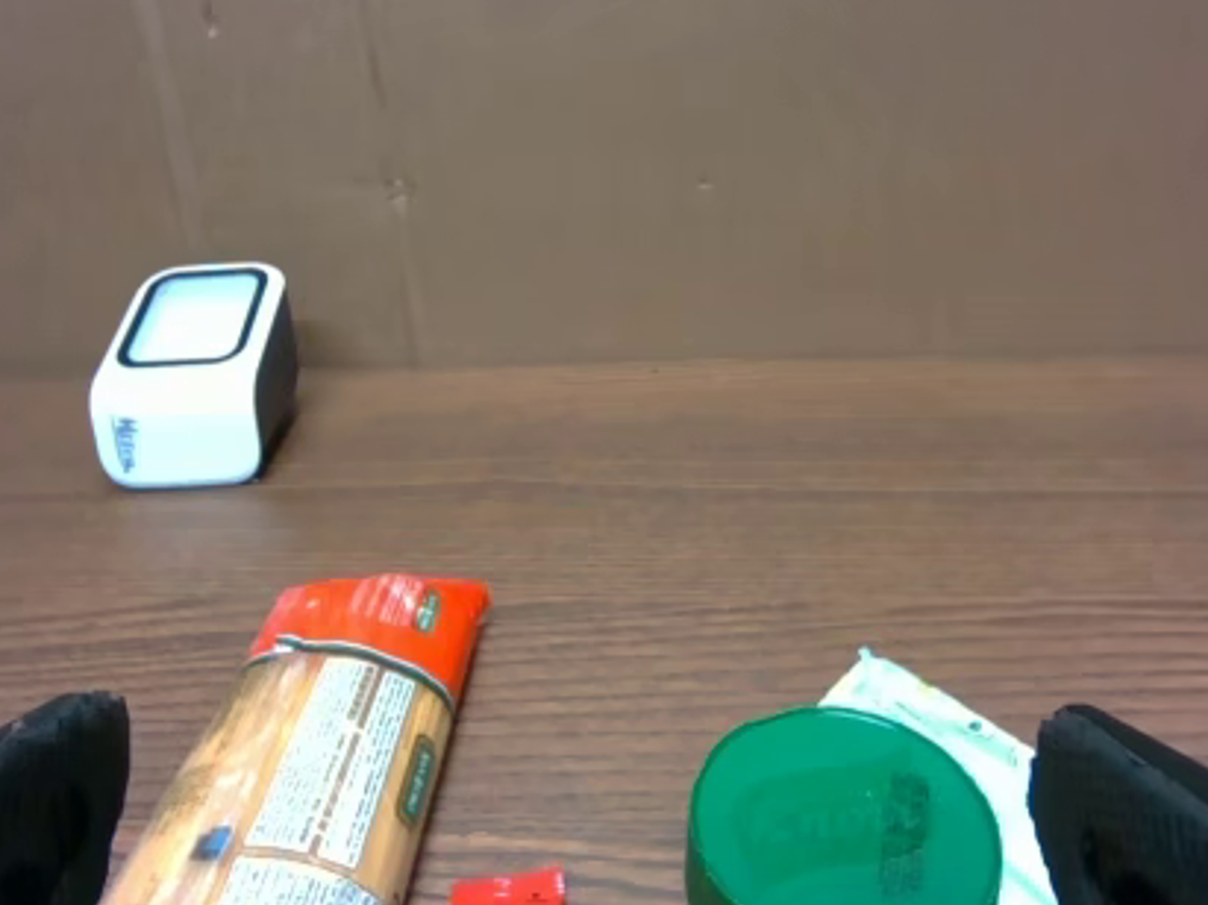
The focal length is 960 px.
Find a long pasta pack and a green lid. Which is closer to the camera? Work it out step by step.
Long pasta pack: pixel (277, 853), depth ≈ 25.9 cm
Green lid: pixel (845, 830), depth ≈ 19.7 cm
Compare the depths: 19.7 < 25.9
Closer: green lid
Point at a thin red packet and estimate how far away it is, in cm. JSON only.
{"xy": [533, 888], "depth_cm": 27.8}
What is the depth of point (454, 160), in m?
0.60
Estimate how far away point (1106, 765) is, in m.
0.08
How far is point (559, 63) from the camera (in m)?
0.57
